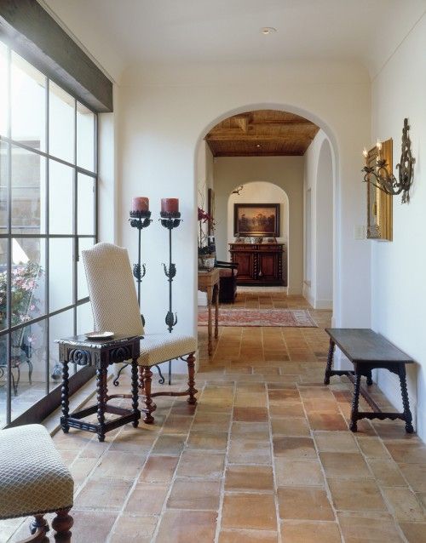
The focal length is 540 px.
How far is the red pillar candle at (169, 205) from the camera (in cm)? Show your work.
Endpoints: (160, 205), (179, 205)
True span ≈ 15.7 cm
Span in the image = 179 - 160 = 19 px
Distance = focal length × true span / span in the image = 540 × 15.7 / 19 = 446.2 cm
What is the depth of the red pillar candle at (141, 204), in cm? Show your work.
Endpoints: (132, 204), (149, 204)
True span ≈ 14.1 cm
Span in the image = 149 - 132 = 17 px
Distance = focal length × true span / span in the image = 540 × 14.1 / 17 = 447.9 cm
